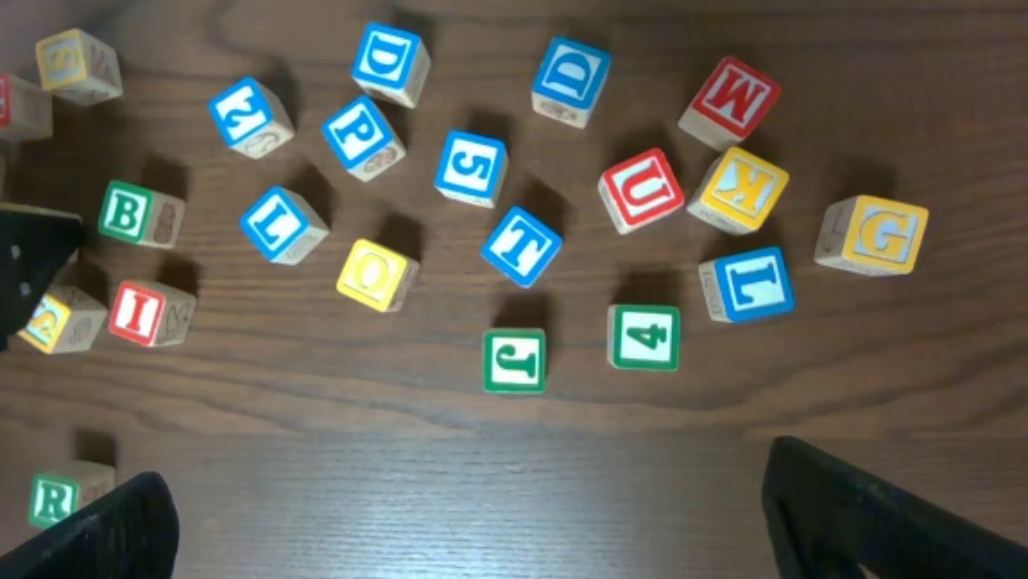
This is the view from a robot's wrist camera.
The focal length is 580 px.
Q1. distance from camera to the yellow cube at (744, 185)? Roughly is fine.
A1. 27 cm

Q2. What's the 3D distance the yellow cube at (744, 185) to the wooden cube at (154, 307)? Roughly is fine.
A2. 31 cm

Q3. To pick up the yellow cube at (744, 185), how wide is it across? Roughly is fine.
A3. 3 cm

